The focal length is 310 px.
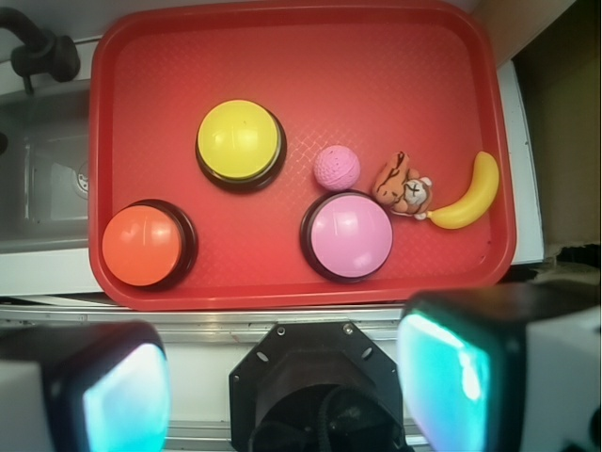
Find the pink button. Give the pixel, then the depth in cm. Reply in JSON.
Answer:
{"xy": [348, 234], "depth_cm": 26.7}

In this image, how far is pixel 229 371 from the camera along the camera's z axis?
0.30 metres

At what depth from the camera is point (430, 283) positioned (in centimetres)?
28.6

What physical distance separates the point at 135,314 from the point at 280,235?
0.535ft

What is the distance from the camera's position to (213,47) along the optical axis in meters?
0.31

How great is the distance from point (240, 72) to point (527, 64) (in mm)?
307

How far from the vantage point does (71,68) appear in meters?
0.32

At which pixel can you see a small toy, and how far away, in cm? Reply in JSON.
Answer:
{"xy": [403, 187], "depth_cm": 27.4}

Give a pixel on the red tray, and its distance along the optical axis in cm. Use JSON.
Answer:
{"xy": [282, 282], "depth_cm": 29.6}

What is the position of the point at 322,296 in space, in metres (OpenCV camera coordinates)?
(0.033, 0.060, 0.285)

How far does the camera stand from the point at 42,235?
334 mm

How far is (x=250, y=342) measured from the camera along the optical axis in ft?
0.97

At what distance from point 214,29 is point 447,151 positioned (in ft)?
0.88

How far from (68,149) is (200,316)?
0.803 feet

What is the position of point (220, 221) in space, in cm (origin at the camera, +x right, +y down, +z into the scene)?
(-6.3, -0.8, 29.9)

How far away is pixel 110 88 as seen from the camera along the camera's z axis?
30.8 centimetres

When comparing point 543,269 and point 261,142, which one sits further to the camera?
point 543,269

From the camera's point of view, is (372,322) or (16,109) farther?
(16,109)

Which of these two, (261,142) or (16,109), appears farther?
(16,109)

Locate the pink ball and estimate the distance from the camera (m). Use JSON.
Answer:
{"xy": [337, 168], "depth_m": 0.267}

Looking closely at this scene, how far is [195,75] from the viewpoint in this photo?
0.31 m
